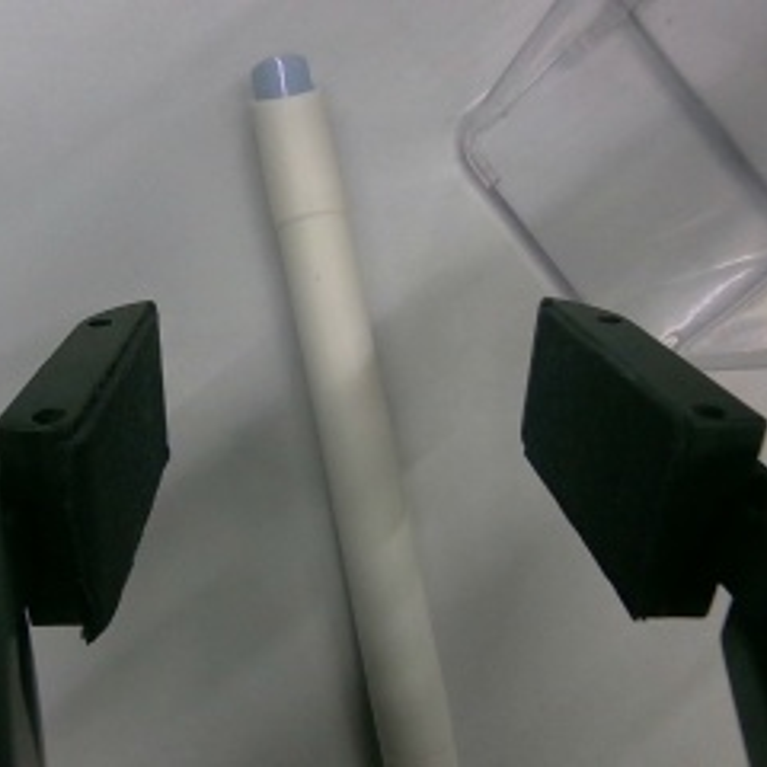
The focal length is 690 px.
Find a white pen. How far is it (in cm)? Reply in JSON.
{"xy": [349, 417], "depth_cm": 11.5}
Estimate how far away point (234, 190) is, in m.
0.127
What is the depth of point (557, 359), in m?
0.091
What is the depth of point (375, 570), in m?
0.115
